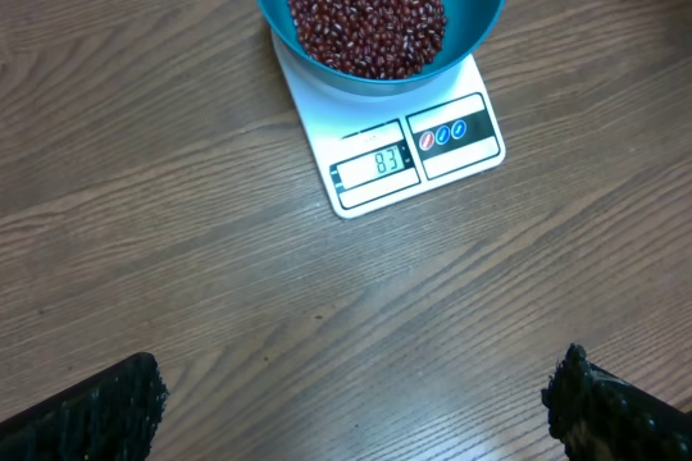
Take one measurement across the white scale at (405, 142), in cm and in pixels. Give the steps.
True span ≈ 15.1 cm
Opposite edges: (305, 130), (476, 68)
Span in the image = sqrt((476 - 305)^2 + (130 - 68)^2) = 182 px
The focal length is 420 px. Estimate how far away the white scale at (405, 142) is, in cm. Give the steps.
Depth = focal length * true span / span in the image = 420 * 15.1 / 182 = 34.8 cm
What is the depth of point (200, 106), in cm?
34.7
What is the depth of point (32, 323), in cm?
32.1
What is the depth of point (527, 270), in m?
0.355
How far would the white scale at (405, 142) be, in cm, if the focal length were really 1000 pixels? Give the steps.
Depth = focal length * true span / span in the image = 1000 * 15.1 / 182 = 83.0 cm
